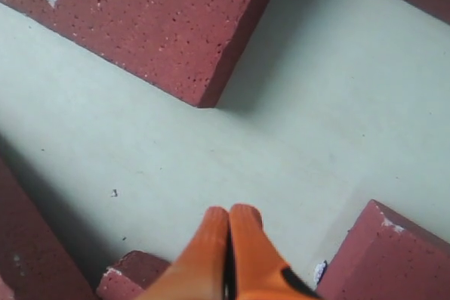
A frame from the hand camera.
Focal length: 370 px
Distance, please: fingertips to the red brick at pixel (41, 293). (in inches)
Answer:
about 6.4 inches
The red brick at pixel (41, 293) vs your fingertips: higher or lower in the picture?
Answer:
lower
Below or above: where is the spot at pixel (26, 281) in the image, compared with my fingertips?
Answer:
below
